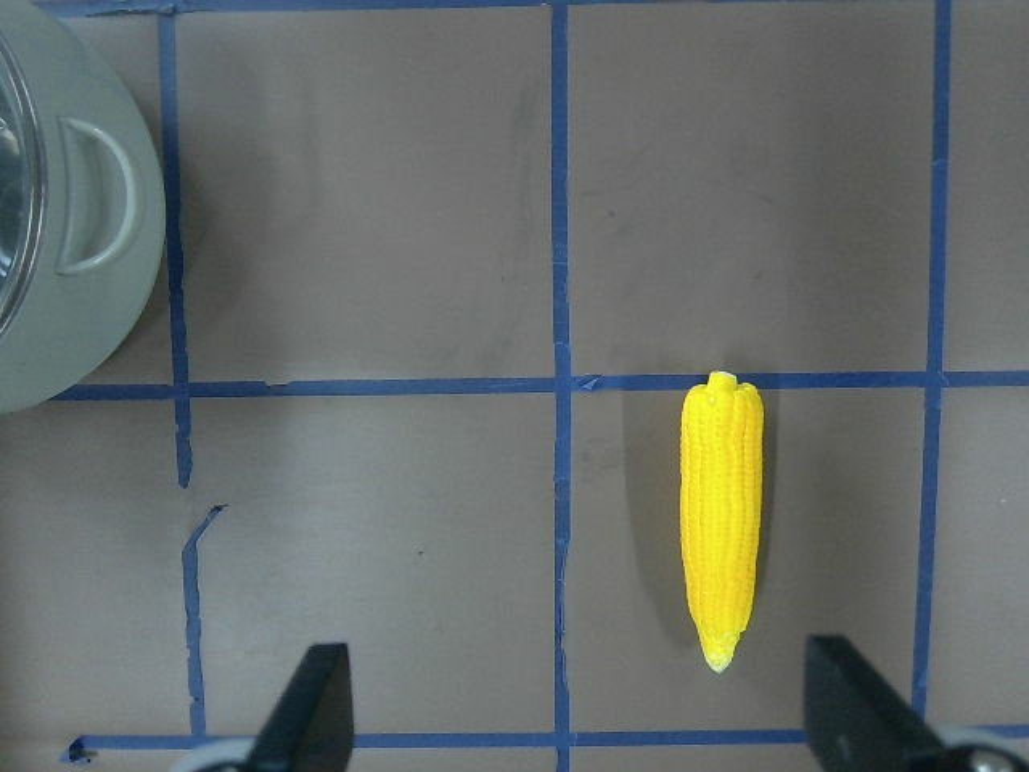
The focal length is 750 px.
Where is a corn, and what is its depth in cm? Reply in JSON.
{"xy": [724, 414], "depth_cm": 43.0}
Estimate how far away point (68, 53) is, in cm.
37.7
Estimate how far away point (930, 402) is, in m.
0.475
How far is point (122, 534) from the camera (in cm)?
48.7
